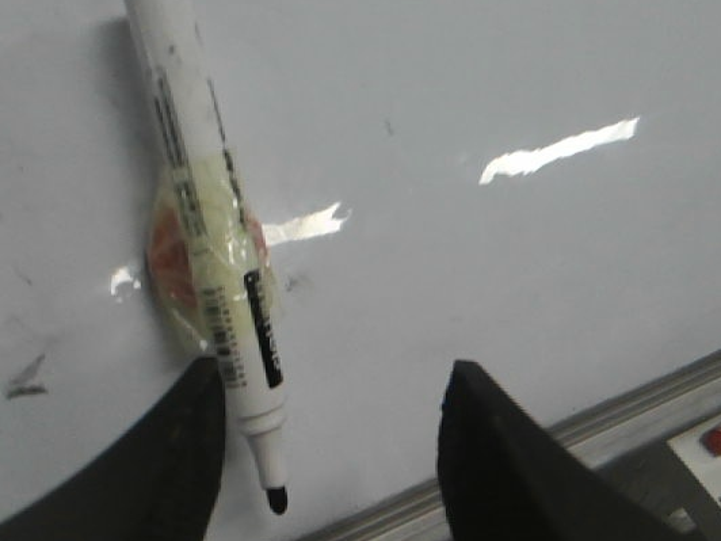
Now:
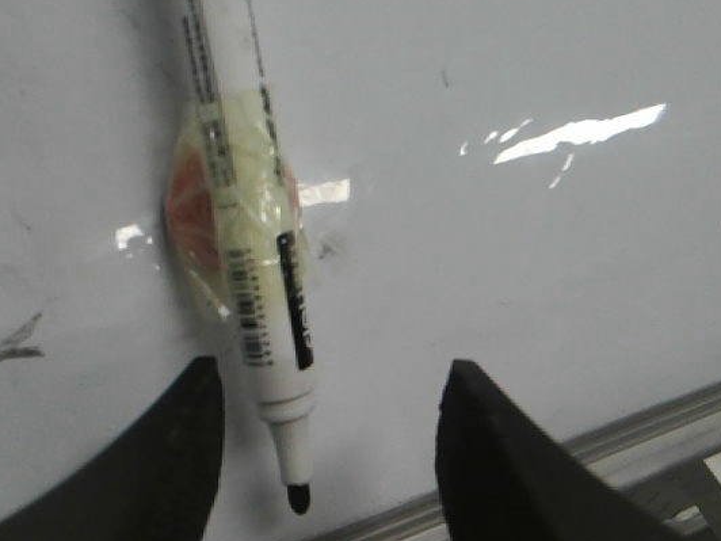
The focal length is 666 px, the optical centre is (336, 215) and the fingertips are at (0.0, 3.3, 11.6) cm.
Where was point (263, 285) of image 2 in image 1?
[234, 317]
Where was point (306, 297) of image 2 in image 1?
[274, 325]
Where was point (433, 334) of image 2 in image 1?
[397, 348]
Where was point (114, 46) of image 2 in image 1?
[97, 123]
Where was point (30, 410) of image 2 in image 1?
[38, 440]
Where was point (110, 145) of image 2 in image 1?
[97, 206]
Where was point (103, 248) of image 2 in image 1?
[96, 295]
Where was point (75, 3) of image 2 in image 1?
[62, 90]
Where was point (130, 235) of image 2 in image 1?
[119, 282]
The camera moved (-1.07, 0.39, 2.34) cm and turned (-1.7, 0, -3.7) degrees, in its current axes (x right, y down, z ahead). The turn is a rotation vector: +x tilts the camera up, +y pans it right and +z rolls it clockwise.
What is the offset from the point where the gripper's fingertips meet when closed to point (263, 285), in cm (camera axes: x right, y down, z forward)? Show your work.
Match in image 1: (234, 317)
Lens distortion: small
With the camera's turn undone = (234, 317) rotated by (1.7, 0, 3.7) degrees = (229, 290)
Parallax in x = 229 − 263 = -34 px
Pixels from centre = 229 − 336 = -107 px
Depth = (focal length × move right − pixels from centre × move ahead) / parallax = (666 × (-1.07) − (-107) × 2.34) / (-34) = (-712.62 − (-250.38)) / (-34) = -462.24 / (-34) = 13.6 cm
Right of the camera = (x − centre x) × depth / focal length = (263 − 336) × 13.6 / 666 = -1.5 cm
Down from the camera = (y − centre y) × depth / focal length = (285 − 215) × 13.6 / 666 = 1.4 cm
From the fingertips = (right, down, depth) − fingertips = (-1.5, 1.4, 13.6) − (0.0, 3.3, 11.6) = (-1.5, -1.9, 2.0) cm
Would the fingertips close on that exact spot? no
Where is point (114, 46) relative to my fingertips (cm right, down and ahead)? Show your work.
Match in image 1: (97, 123)
Lens distortion: small
With the camera's turn undone = (97, 123) rotated by (1.7, 0, 3.7) degrees = (103, 87)
Parallax in y = 87 − 46 = 41 px
Pixels from centre = 87 − 215 = -128 px
Depth = (focal length × move down − pixels from centre × move ahead) / parallax = (666 × 0.39 − (-128) × 2.34) / 41 = (259.74 − (-299.52)) / 41 = 559.26 / 41 = 13.6 cm
Right of the camera = (x − centre x) × depth / focal length = (114 − 336) × 13.6 / 666 = -4.5 cm
Down from the camera = (y − centre y) × depth / focal length = (46 − 215) × 13.6 / 666 = -3.5 cm
From the fingertips = (right, down, depth) − fingertips = (-4.5, -3.5, 13.6) − (0.0, 3.3, 11.6) = (-4.5, -6.8, 2.0) cm
Would the fingertips close on that exact spot? no
